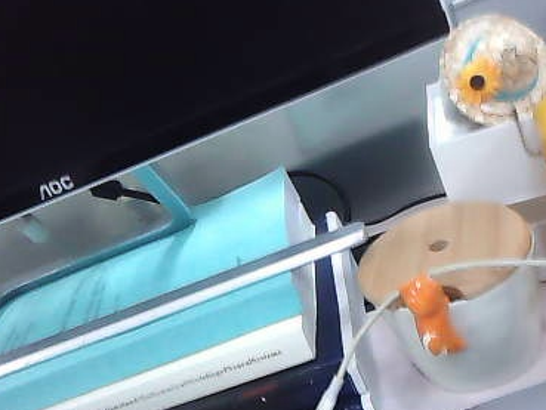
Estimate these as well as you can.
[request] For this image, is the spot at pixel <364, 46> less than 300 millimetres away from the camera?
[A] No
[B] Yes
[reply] [A]
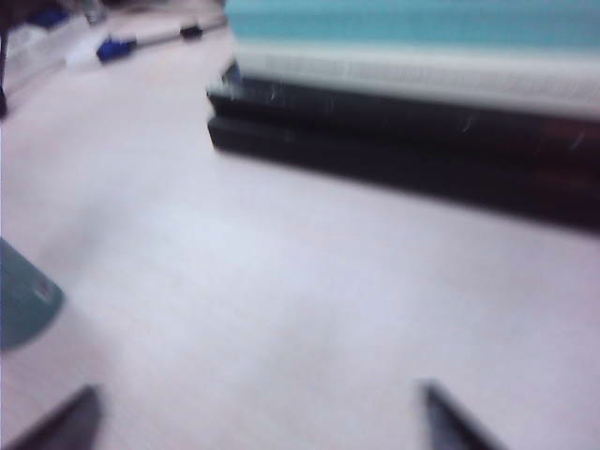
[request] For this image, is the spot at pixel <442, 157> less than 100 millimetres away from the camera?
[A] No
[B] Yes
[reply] [A]
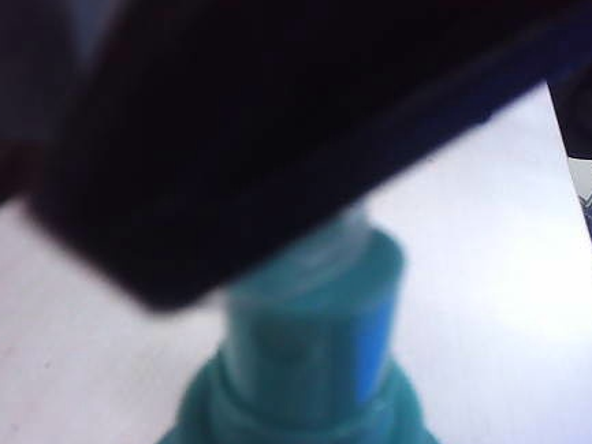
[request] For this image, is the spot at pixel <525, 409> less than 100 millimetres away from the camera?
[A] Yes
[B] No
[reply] [B]
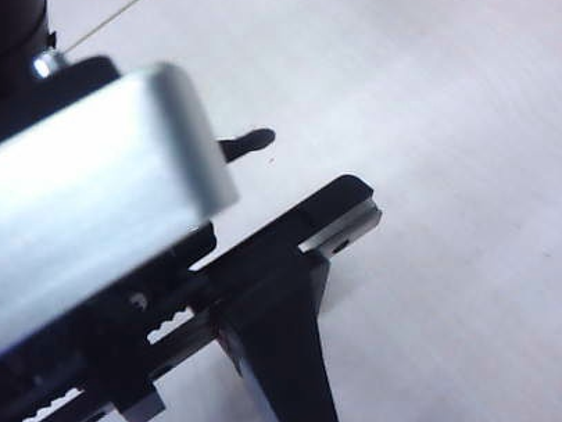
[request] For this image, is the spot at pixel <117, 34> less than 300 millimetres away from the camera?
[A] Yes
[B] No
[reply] [B]
